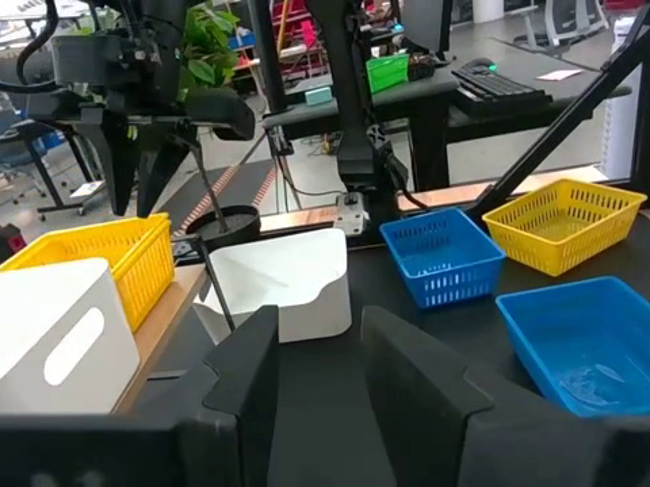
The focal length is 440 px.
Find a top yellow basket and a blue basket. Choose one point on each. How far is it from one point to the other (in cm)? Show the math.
Top yellow basket: at (570, 218), depth ≈ 59.0 cm
Blue basket: at (447, 256), depth ≈ 60.1 cm
Difference in the image plane ≈ 17.3 cm
Depth difference = 60.1 − 59.0 = 1.1 cm
Distance = √(difference in the image plane² + depth difference²) = √(17.3² + 1.1²) = 17.3 cm
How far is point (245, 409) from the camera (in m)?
0.061
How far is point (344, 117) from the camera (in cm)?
60.9
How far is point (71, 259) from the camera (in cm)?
45.0
